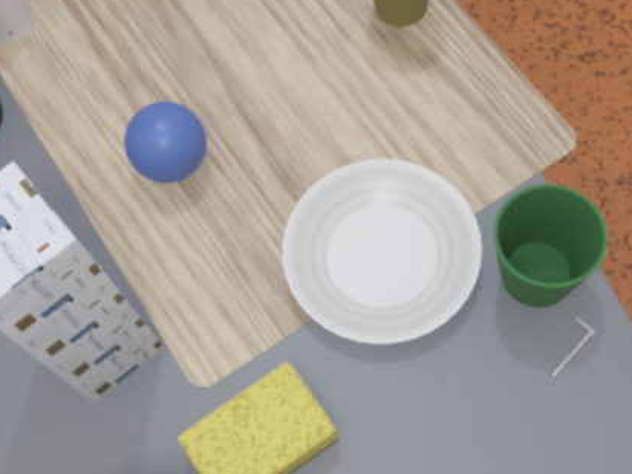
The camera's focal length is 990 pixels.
**Question:** Please tell me the depth of the spot at pixel (482, 253) as seen from the camera. (in centimetres)
**Answer:** 77.7 centimeters.

**Question:** Along the viewing direction, how far away is the cup @ (548, 243)? (in centimetres)
**Answer:** 77.0 centimeters.

**Question:** The spot at pixel (175, 439) or the spot at pixel (37, 243), farther from camera?
**Answer:** The spot at pixel (175, 439).

**Question:** How far away does the spot at pixel (504, 387) sit from the point where this was shot? (in centimetres)
**Answer:** 73.5 centimeters.

